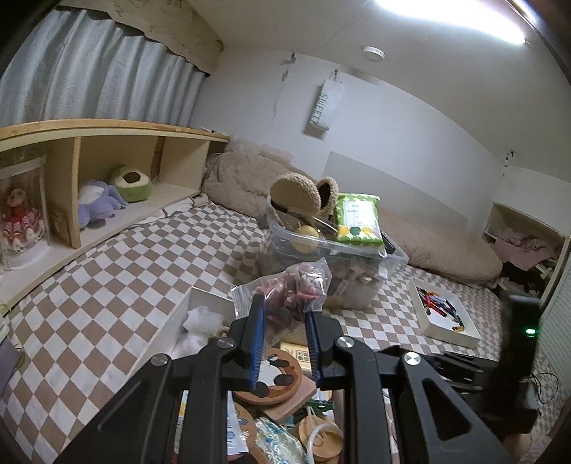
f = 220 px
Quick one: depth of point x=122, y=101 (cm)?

56.0 centimeters

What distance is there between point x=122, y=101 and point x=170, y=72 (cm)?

32.9 centimeters

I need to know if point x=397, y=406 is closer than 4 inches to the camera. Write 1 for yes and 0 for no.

1

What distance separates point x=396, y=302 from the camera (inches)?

25.9 inches

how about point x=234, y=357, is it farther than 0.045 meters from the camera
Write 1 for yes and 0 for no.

1

